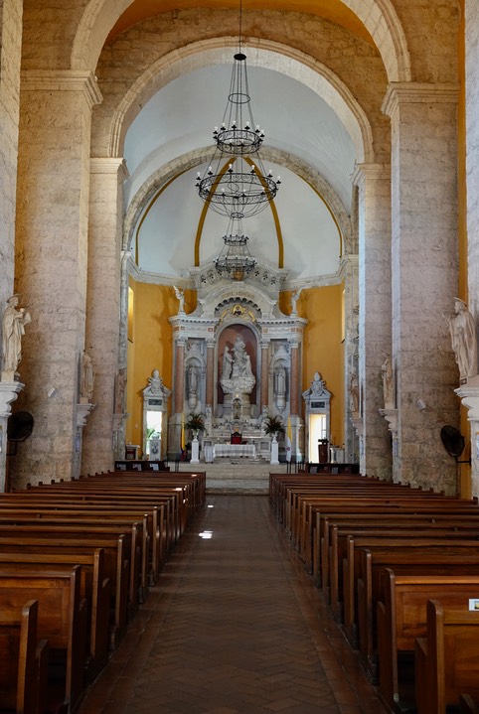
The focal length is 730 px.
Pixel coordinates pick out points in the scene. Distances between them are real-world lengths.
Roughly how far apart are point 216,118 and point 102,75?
6.69 m

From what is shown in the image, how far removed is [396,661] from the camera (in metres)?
3.29

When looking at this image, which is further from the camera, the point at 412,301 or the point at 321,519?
the point at 412,301

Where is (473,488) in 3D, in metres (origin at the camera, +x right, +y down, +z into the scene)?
(2.63, 1.47, 8.24)

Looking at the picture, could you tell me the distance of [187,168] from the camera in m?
23.3

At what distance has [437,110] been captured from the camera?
11789 mm

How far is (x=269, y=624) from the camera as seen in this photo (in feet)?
16.3

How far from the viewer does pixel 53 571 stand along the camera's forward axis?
10.9 ft

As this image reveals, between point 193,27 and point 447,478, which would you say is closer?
point 447,478

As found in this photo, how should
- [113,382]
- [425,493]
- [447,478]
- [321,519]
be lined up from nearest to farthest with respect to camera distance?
[321,519]
[425,493]
[447,478]
[113,382]

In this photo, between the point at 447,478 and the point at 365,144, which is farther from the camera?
the point at 365,144

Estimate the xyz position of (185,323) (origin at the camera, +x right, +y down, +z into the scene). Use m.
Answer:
(-1.85, -1.15, 25.05)

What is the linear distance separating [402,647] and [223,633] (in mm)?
1674

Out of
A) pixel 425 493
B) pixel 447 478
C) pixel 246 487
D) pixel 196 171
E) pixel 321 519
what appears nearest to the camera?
pixel 321 519

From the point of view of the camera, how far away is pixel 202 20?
15.4 metres

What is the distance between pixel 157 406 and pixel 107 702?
20.8 meters

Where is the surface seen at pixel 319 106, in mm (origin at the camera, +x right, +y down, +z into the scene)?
(2111, -6607, 19344)

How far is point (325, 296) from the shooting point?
2500 centimetres

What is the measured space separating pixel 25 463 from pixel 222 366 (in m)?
15.4

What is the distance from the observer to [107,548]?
4.43 metres

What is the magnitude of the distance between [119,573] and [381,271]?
11.2m

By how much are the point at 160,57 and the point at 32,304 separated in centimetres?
667

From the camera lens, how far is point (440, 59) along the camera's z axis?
1190 centimetres
